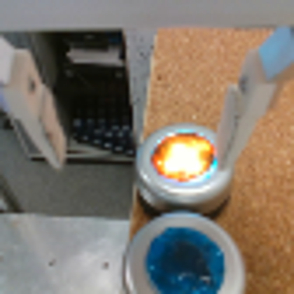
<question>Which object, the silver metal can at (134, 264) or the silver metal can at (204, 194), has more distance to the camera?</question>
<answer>the silver metal can at (204, 194)</answer>
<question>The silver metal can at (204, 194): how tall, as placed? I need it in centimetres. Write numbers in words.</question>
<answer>four centimetres</answer>
